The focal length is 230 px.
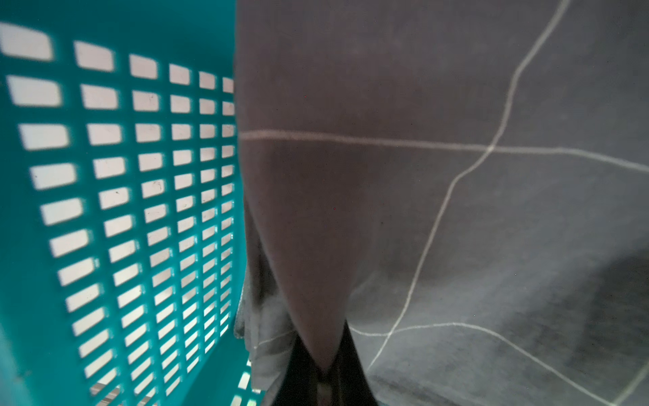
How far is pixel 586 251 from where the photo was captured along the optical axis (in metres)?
0.069

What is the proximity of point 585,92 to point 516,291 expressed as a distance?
5.9 centimetres

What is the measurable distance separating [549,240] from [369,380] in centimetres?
10.9

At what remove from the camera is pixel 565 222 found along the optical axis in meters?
0.067

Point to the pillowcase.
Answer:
(456, 211)

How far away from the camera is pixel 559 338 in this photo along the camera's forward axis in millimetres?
80

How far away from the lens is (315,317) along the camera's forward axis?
80mm

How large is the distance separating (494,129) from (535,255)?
0.042 metres

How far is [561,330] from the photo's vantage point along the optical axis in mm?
79

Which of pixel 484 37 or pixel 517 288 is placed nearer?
pixel 484 37

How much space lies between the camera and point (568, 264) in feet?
0.234

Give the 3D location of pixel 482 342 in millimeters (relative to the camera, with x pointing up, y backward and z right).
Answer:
(-53, -90, 62)

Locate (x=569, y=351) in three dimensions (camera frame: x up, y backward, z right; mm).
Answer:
(-50, -80, 86)

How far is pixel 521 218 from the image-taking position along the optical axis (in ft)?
0.226

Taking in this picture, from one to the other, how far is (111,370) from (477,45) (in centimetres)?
20.7

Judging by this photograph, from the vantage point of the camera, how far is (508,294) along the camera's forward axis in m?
0.080

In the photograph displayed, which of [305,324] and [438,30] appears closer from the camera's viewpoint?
[438,30]

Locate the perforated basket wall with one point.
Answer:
(105, 176)

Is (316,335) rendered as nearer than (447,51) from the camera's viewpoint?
No
